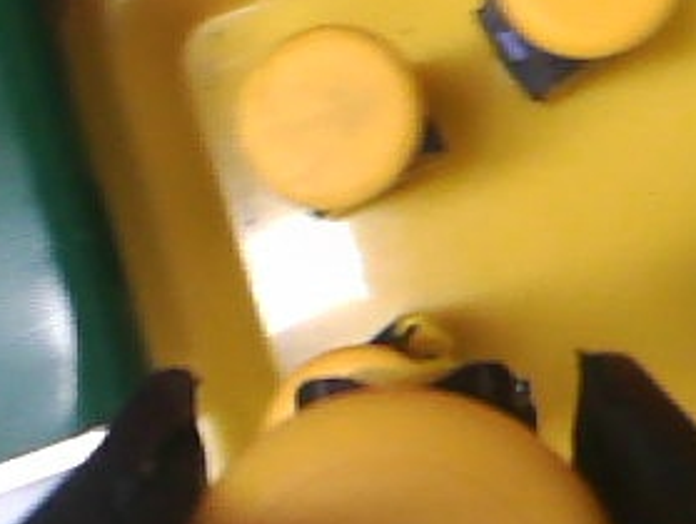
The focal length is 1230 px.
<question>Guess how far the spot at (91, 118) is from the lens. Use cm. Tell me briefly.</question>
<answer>Measured from the camera, the spot at (91, 118) is 29.1 cm away.</answer>
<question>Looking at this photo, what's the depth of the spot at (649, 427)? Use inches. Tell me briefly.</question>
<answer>The distance from the camera to the spot at (649, 427) is 3.9 in.</answer>
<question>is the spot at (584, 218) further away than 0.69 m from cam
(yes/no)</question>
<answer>no</answer>
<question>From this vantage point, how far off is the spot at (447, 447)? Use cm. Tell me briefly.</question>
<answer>The range from the camera to the spot at (447, 447) is 9.7 cm.</answer>
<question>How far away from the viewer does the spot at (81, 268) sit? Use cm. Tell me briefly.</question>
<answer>The distance between the lens and the spot at (81, 268) is 26.4 cm.</answer>
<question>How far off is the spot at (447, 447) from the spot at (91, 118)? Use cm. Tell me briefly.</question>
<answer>distance from the spot at (91, 118) to the spot at (447, 447) is roughly 21.1 cm</answer>
